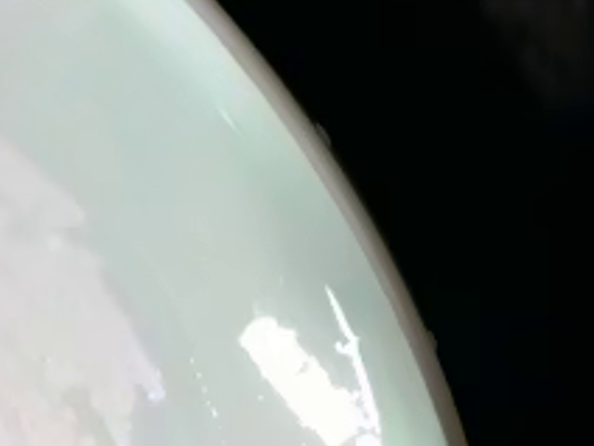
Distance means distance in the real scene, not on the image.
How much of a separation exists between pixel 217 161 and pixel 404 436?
36mm

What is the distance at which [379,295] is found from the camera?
9.7cm

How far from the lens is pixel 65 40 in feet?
0.34

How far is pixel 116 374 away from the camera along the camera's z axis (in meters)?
0.11

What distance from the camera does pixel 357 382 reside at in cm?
10.1

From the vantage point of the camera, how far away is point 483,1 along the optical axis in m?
0.09

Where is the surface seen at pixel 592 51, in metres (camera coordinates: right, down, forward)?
(0.028, -0.017, 0.085)

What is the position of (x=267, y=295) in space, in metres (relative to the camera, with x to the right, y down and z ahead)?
(-0.003, 0.008, 0.103)

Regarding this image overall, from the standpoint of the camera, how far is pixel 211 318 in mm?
106

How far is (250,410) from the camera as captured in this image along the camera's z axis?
0.352ft

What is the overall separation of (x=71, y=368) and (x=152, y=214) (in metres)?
0.02

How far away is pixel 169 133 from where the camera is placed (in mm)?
103

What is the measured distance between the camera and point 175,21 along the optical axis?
0.326 feet

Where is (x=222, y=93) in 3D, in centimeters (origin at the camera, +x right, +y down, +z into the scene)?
(-0.7, -1.3, 9.9)

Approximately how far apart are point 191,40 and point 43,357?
4.4 centimetres

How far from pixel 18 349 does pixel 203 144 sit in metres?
0.04
